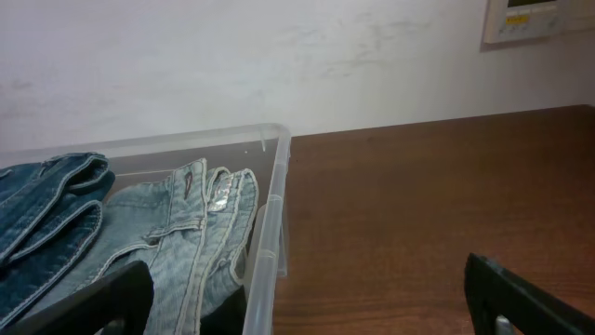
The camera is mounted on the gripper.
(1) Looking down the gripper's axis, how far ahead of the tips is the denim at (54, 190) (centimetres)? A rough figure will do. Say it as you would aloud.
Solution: Fourteen centimetres
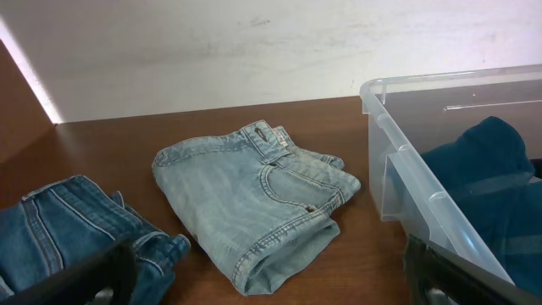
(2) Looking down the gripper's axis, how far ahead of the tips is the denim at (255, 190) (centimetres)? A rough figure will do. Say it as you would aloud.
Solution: Twenty-one centimetres
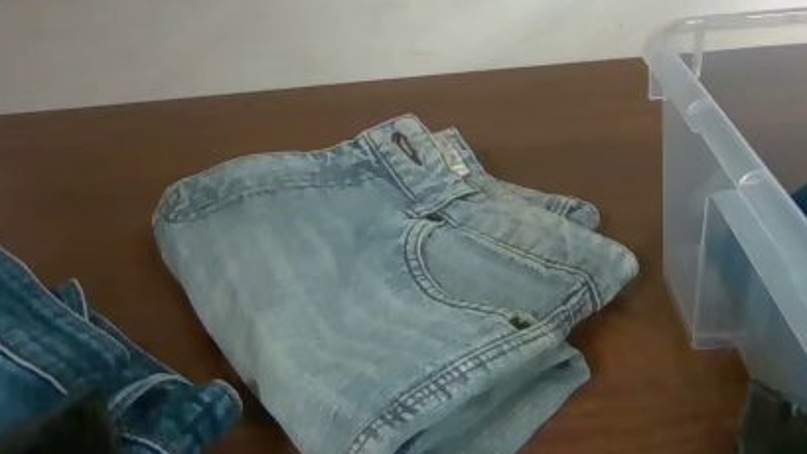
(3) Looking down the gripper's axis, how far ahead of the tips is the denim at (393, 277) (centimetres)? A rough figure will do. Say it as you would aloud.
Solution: Twenty-one centimetres
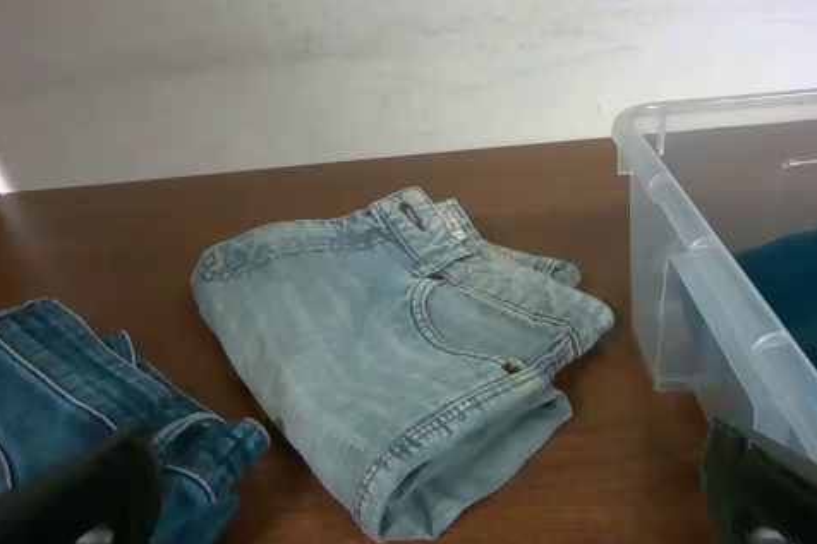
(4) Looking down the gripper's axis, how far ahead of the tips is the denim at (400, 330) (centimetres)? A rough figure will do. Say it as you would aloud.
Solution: Twenty-one centimetres
